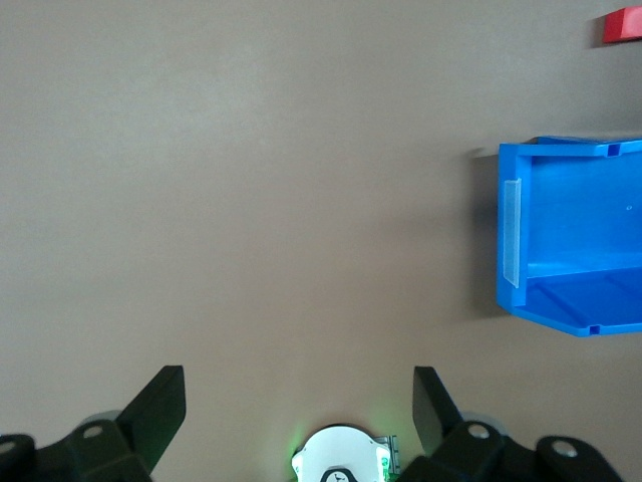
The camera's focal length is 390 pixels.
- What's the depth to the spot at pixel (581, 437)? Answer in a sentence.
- Its depth is about 694 millimetres.
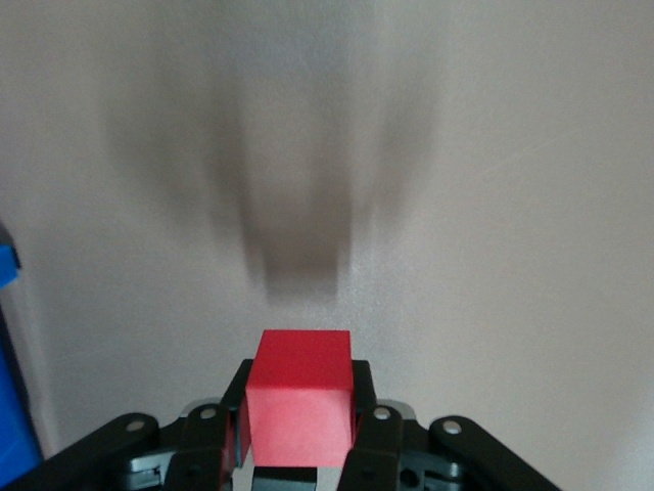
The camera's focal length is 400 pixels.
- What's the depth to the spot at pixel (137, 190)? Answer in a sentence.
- Its depth is about 185 millimetres.
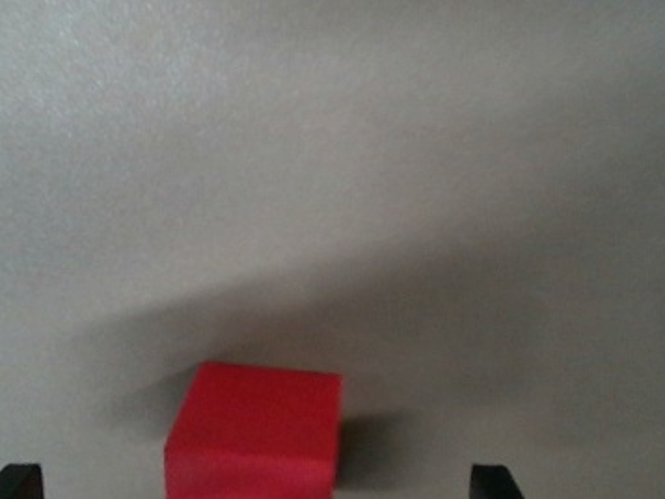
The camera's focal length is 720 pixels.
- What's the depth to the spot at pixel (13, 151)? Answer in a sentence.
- Its depth is about 160 millimetres.
